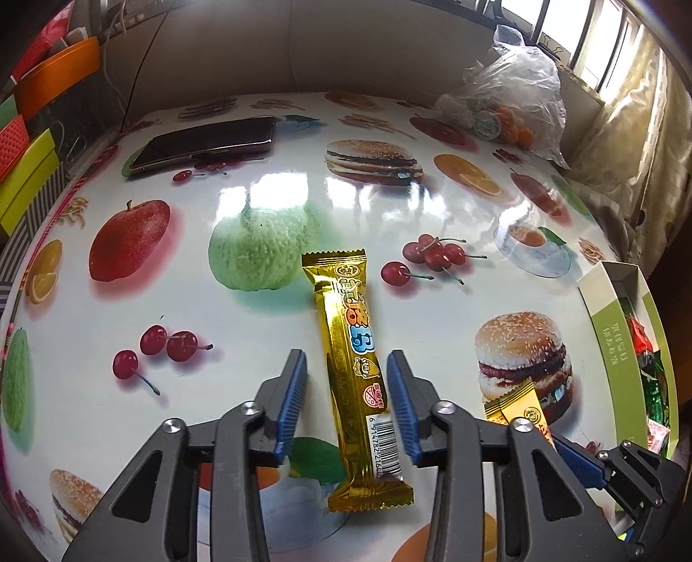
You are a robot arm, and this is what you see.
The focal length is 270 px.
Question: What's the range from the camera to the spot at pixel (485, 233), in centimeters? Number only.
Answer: 19.4

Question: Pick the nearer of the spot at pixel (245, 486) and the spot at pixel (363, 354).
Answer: spot at pixel (245, 486)

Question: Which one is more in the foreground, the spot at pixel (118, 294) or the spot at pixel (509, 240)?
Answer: spot at pixel (118, 294)

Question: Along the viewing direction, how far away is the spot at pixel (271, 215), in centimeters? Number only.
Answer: 17.5

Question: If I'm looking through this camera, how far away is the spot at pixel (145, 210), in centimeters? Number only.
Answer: 16.8

